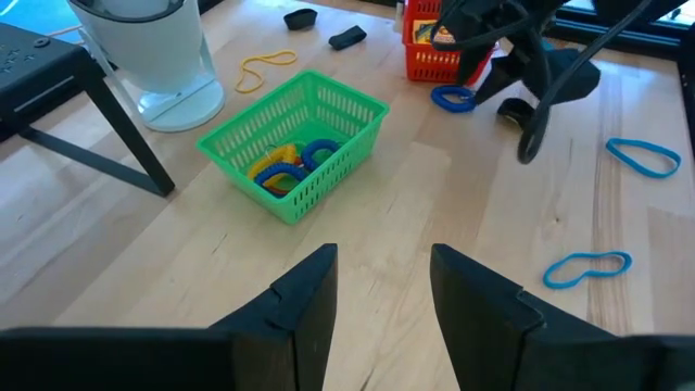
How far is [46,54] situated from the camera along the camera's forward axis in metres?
0.225

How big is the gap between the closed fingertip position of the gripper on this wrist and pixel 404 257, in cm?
20.2

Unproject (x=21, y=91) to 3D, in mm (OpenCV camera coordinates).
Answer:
(-198, -65, 210)

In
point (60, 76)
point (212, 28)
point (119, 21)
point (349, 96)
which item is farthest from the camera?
point (212, 28)

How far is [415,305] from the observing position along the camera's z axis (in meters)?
0.279

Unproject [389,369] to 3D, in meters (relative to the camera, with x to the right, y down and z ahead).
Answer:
(0.028, 0.122, 0.250)

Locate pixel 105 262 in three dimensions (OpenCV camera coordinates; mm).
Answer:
(-215, 56, 306)

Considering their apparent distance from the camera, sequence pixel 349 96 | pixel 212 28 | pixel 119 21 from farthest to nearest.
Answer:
pixel 212 28, pixel 349 96, pixel 119 21

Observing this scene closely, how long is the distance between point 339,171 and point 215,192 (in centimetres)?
12.8

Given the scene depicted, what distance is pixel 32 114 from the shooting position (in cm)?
42.0

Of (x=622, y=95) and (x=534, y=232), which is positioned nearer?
(x=534, y=232)

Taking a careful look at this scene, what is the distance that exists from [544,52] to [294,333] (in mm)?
328

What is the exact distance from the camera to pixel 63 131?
1.350 ft

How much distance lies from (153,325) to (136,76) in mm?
258

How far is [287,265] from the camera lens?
303mm

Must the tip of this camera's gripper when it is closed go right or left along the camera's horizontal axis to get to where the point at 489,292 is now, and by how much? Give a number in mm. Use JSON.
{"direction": "right", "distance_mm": 19}

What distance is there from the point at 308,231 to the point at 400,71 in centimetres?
28.1

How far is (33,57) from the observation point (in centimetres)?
22.4

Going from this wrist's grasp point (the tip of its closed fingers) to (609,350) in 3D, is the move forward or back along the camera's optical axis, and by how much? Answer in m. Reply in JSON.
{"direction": "back", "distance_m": 0.068}

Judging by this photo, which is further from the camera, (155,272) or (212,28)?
(212,28)

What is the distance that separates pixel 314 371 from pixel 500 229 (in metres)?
0.288

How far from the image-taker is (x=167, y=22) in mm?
301

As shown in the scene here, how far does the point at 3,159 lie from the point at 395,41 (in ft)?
1.684

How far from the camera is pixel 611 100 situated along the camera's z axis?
43.9cm

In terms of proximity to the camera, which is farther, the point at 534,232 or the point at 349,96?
the point at 349,96

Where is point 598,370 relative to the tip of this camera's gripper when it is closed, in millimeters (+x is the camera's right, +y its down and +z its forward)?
(21, 2, -67)

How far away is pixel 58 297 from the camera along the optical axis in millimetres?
286
